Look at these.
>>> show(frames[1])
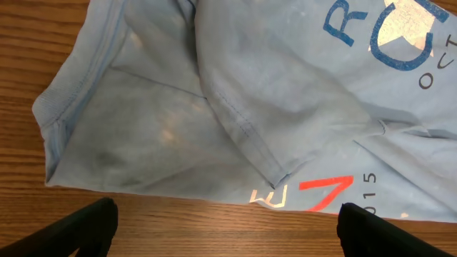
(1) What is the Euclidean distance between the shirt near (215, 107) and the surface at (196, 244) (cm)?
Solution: ~13.5 cm
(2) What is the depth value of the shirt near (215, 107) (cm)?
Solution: Approximately 18.9 cm.
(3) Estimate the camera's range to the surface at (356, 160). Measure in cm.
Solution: The depth is 21.7 cm.
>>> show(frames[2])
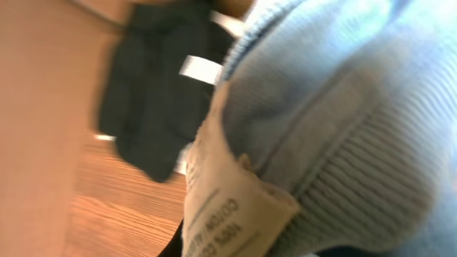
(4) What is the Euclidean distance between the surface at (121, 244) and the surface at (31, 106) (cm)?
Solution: 31.2 cm or so.
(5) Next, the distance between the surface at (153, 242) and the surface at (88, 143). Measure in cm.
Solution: Estimated: 26.8 cm.
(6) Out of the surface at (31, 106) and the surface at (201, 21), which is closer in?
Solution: The surface at (201, 21), it seems.
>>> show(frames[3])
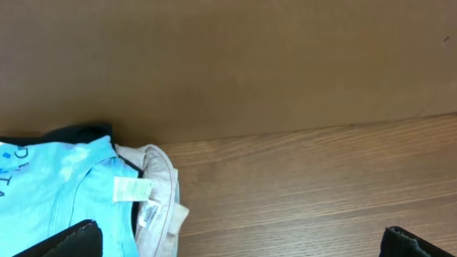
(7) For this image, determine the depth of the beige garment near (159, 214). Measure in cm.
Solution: 42.2 cm.
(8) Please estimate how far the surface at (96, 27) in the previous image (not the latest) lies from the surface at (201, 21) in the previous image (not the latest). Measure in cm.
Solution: About 34.0 cm, straight-line.
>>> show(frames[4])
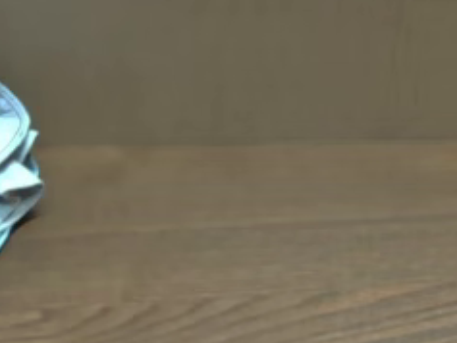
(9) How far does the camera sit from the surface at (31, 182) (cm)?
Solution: 48.5 cm, roughly.
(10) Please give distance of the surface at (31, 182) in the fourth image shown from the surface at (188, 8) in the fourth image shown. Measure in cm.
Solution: 20.1 cm
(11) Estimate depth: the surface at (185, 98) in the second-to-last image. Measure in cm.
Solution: About 40.8 cm.
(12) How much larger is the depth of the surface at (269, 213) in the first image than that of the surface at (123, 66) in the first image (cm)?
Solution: About 4.9 cm further away.
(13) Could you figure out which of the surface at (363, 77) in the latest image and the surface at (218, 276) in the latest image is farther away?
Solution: I think the surface at (363, 77) in the latest image.
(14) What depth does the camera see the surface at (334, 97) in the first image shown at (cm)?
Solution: 19.6 cm, roughly.
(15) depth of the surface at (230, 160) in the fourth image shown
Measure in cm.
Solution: Close to 59.2 cm.
